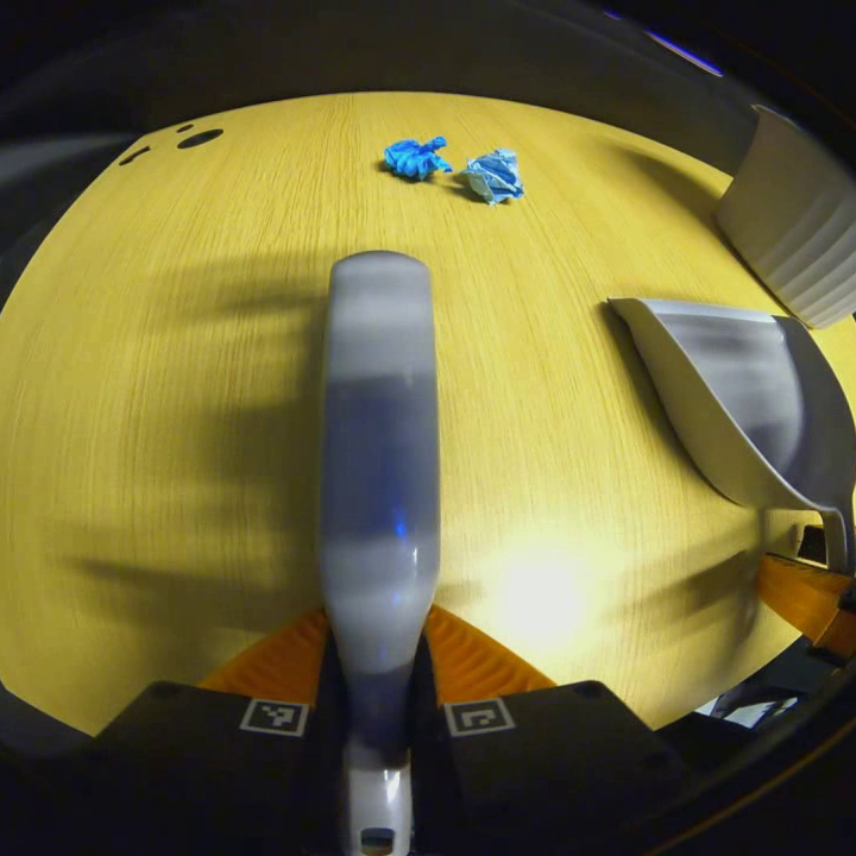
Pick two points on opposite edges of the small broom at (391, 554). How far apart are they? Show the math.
Actual size ≈ 3.4 cm
Opposite edges: (319, 554), (439, 554)
Size in pixels = 439 - 319 = 120 px
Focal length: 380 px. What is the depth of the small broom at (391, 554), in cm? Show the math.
Distance = focal length * actual size / size in pixels = 380 * 3.4 / 120 = 10.8 cm
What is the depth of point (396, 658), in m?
0.092
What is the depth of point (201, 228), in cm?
20.5
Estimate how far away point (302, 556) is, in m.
0.148
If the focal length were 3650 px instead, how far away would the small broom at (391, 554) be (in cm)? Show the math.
Distance = focal length * actual size / size in pixels = 3650 * 3.4 / 120 = 103.4 cm
